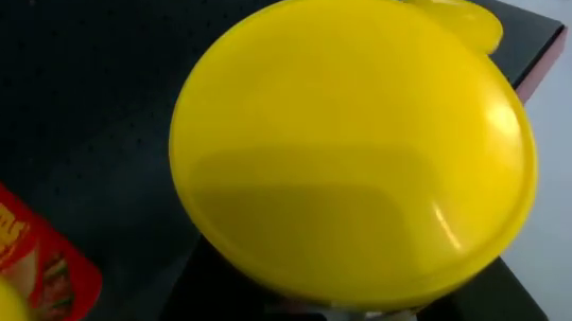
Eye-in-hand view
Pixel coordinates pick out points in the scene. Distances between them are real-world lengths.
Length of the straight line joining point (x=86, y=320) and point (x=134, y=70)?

approximately 246 mm

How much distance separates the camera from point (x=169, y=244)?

approximately 341 mm

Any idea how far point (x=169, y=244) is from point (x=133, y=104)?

approximately 165 mm

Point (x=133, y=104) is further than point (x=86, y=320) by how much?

approximately 100 mm

